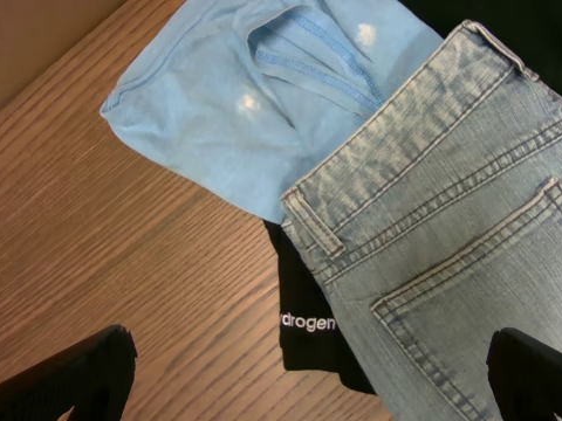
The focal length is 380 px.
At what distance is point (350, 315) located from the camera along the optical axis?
242 millimetres

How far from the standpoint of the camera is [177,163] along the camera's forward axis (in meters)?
0.29

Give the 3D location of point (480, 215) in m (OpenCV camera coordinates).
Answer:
(0.118, 0.003, 0.215)

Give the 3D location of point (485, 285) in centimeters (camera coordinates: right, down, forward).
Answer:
(12.1, 4.5, 21.5)

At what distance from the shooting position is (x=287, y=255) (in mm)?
275

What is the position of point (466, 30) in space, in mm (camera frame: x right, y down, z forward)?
(107, -103, 209)

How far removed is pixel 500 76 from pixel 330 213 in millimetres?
127

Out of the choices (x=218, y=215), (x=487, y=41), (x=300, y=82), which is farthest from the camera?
(x=218, y=215)

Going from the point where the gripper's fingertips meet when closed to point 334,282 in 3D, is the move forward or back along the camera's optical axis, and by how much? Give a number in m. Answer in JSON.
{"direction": "forward", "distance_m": 0.149}

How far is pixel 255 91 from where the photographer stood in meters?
0.27

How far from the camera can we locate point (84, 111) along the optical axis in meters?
0.32

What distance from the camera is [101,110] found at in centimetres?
30.2

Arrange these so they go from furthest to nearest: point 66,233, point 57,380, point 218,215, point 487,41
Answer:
point 66,233, point 218,215, point 487,41, point 57,380

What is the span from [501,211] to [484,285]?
45 millimetres

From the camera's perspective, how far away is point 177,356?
11.48 inches

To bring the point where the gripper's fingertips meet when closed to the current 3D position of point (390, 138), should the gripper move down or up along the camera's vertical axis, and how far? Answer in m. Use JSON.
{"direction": "up", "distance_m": 0.078}

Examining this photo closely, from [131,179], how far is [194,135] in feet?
0.22

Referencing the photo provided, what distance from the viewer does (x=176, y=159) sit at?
29.2cm

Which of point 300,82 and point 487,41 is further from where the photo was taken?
point 300,82

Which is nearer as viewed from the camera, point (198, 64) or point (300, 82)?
point (300, 82)

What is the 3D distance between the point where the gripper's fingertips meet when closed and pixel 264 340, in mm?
196

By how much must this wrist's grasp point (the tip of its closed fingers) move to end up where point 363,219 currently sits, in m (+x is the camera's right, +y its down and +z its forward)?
(0.044, -0.029, 0.139)

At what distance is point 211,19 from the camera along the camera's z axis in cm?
29.6

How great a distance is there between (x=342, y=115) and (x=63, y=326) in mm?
268

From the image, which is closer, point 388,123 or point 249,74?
point 388,123

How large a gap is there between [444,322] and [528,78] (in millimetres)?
151

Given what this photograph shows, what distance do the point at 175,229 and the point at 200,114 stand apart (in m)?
0.09
